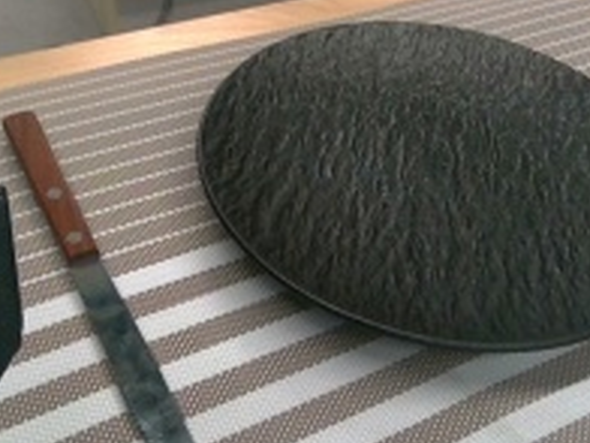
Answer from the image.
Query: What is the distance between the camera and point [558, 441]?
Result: About 0.225 meters.
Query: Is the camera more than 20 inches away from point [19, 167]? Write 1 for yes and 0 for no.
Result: 0
